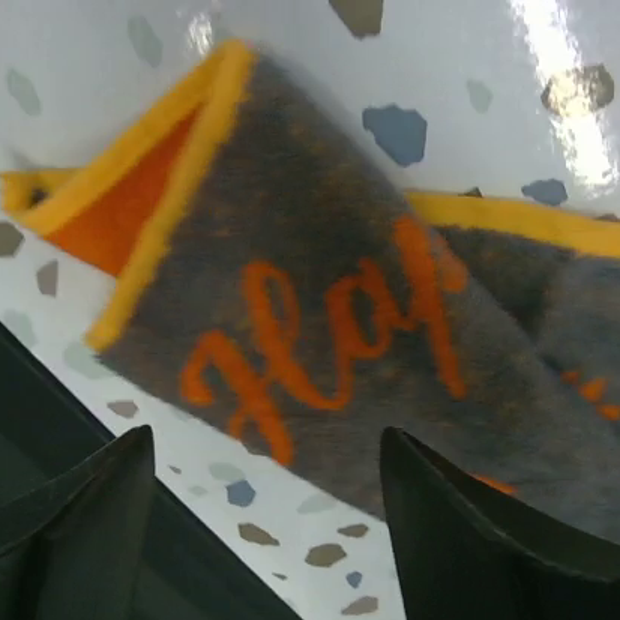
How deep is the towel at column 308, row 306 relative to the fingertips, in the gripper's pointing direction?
3.7 cm
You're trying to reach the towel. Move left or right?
right
